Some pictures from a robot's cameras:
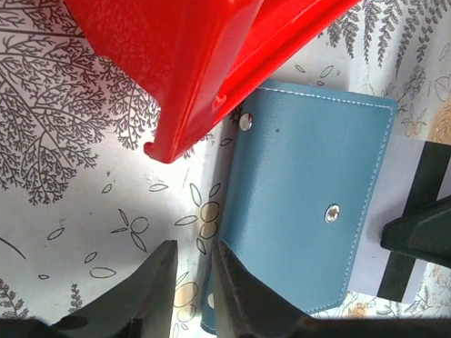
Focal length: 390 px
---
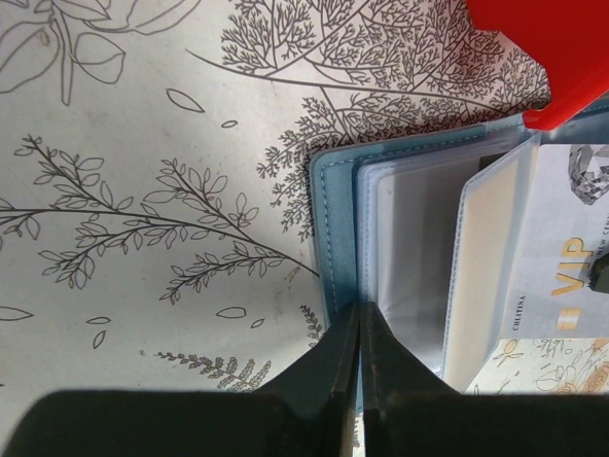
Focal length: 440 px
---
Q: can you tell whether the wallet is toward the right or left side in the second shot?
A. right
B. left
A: A
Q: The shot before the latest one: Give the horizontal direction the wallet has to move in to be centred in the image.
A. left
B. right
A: A
